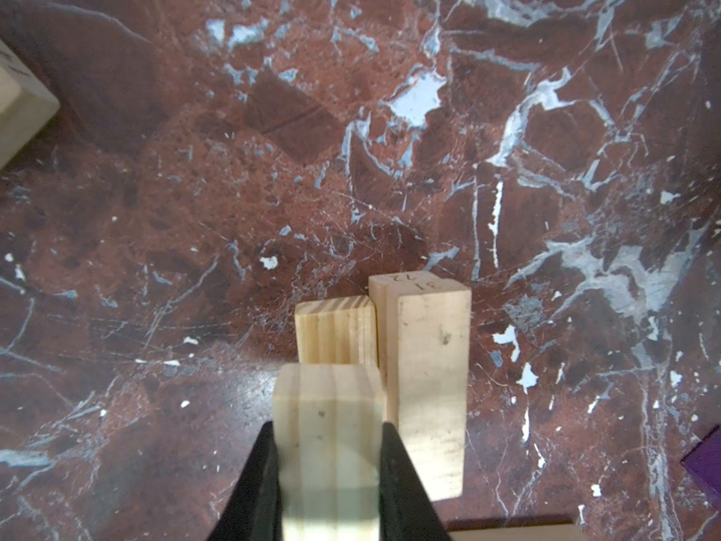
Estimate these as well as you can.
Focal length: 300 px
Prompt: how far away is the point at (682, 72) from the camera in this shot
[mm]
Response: 131 millimeters.

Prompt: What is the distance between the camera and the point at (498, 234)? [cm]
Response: 13.0 centimeters.

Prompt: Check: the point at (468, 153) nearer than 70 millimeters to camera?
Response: No.

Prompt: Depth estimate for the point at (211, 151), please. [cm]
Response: 10.2 centimeters.

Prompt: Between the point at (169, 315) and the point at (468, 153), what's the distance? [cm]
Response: 12.9 centimeters.

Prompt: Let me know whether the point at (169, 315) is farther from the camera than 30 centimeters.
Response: No.

